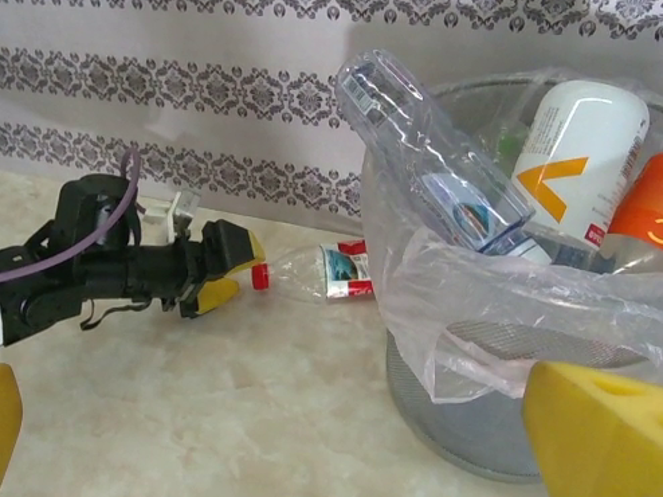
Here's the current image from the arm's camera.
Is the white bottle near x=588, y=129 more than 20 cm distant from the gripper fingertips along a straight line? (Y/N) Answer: Y.
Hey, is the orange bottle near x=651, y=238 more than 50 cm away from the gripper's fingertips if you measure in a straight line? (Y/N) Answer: N.
